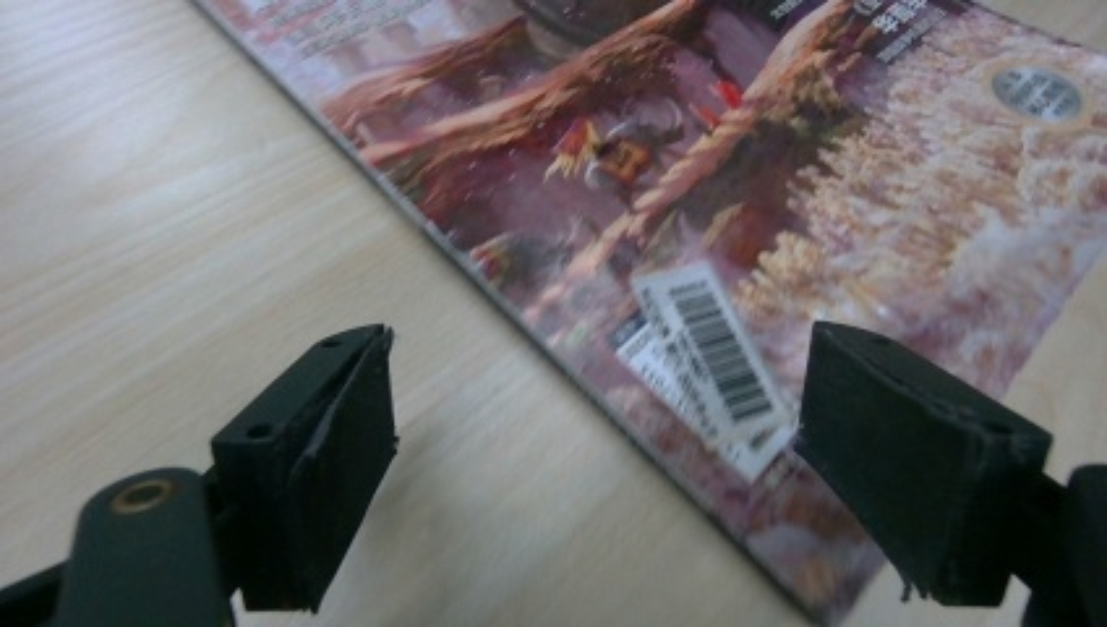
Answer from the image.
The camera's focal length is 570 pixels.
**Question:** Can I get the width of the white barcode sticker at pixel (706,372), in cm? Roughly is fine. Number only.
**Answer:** 2

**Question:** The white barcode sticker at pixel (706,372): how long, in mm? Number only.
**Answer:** 48

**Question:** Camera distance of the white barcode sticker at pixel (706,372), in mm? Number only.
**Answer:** 120

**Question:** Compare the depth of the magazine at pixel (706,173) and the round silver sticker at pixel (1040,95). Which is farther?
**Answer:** round silver sticker

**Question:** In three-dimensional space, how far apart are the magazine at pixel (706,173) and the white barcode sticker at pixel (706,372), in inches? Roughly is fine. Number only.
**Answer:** 2

